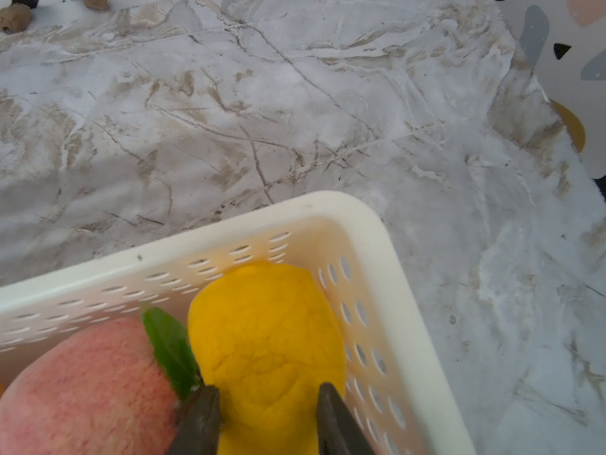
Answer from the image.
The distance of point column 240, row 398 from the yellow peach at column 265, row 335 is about 2.0 centimetres.
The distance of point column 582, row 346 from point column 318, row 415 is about 17.5 centimetres.
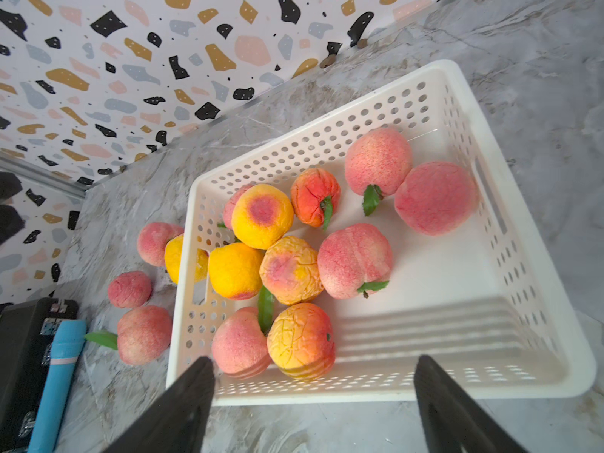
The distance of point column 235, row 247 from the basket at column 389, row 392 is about 21.3 centimetres.
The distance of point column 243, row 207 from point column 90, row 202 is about 68.4 centimetres.
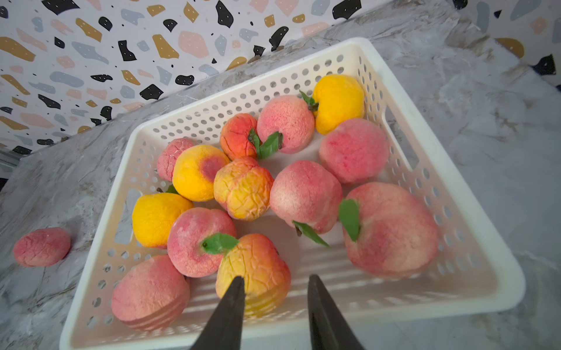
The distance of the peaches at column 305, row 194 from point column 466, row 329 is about 16.2 centimetres.
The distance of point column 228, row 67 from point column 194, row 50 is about 7.9 centimetres.
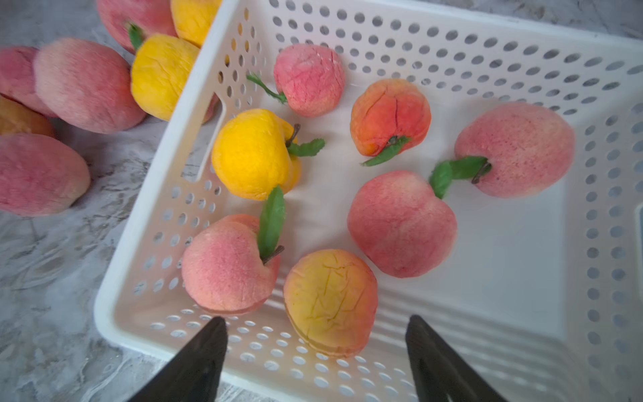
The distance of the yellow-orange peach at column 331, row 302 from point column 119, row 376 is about 20.2 centimetres.
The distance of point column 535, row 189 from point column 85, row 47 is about 37.3 centimetres.
